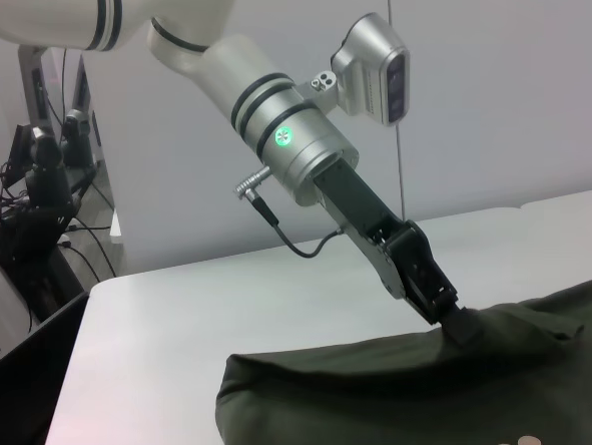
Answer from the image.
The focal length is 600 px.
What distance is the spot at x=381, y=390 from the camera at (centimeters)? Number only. 45.6
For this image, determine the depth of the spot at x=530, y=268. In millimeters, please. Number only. 659
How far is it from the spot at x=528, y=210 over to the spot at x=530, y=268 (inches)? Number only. 8.7
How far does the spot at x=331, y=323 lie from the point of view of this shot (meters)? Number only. 0.590
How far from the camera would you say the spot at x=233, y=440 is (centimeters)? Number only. 41.0
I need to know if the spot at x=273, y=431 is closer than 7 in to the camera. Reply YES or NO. NO
